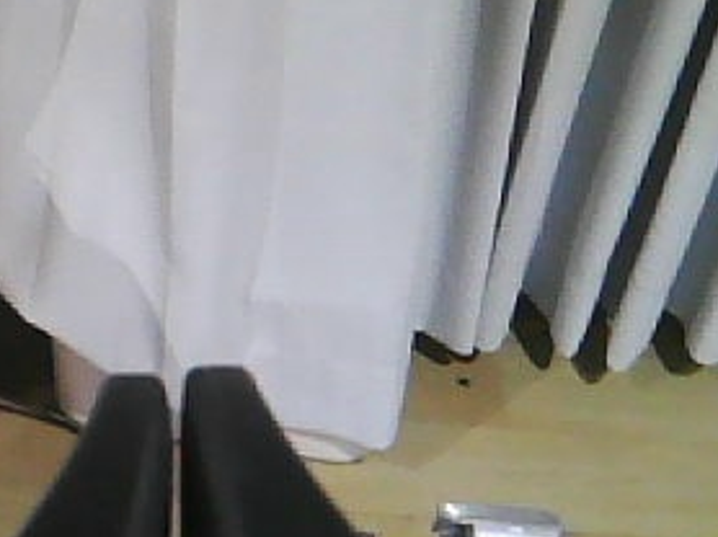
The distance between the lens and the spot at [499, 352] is 154 cm.
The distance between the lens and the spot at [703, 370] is 157 cm.
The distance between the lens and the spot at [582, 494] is 140 cm.
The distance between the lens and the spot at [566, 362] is 155 cm.
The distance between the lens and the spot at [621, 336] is 146 cm.
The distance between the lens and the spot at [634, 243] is 143 cm.
